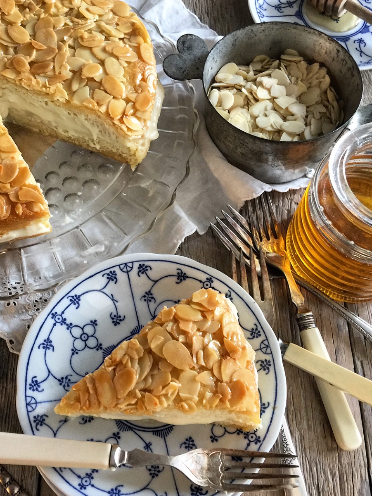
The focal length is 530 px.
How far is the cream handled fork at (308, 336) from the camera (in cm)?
38.0
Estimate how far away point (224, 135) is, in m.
0.42
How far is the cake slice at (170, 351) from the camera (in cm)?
32.4
